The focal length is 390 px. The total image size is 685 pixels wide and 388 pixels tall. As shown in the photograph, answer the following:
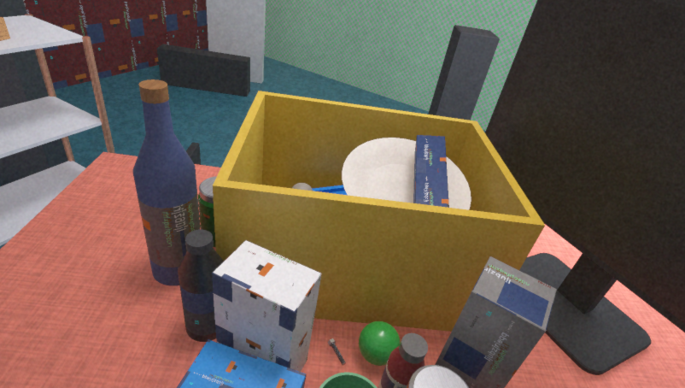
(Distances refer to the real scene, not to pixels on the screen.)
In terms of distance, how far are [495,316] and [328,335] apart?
10.05 inches

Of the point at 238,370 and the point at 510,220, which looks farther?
the point at 510,220

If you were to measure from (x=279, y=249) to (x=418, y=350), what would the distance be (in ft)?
0.678

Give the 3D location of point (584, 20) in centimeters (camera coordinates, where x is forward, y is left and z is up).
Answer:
(58.0, -35.4, 25.3)

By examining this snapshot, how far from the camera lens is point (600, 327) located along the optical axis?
0.639m

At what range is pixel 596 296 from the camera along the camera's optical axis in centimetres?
63.4

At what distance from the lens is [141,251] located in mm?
639

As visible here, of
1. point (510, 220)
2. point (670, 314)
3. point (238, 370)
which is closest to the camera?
point (238, 370)

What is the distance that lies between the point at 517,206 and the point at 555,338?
0.244 metres

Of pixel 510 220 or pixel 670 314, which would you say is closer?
pixel 510 220

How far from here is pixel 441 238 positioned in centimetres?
49.3

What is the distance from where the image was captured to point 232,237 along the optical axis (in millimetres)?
492

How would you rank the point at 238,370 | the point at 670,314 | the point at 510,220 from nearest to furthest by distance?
1. the point at 238,370
2. the point at 510,220
3. the point at 670,314

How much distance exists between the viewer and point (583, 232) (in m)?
0.627

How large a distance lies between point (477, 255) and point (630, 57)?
1.117ft

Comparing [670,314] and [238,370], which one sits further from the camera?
[670,314]

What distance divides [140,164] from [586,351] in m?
0.688

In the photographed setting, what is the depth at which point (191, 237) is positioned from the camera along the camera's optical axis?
1.492 feet

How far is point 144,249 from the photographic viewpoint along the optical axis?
0.645m

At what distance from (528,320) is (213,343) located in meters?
0.337

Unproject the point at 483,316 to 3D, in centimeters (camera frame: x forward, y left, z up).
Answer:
(40.3, -14.5, -12.6)

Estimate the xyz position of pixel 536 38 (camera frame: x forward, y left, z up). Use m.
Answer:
(0.650, -0.319, 0.256)

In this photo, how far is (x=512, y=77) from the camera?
701 mm
